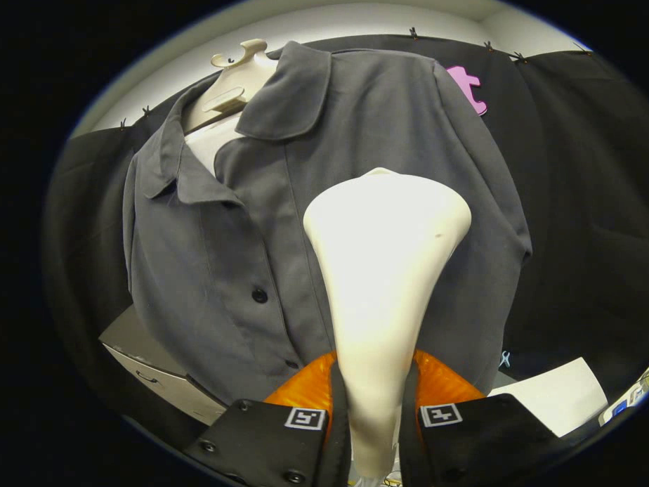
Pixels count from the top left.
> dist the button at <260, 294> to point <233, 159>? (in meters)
About 0.137 m.
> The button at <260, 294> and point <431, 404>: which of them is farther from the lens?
The button at <260, 294>.
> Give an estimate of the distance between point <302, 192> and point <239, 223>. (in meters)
About 0.059 m.
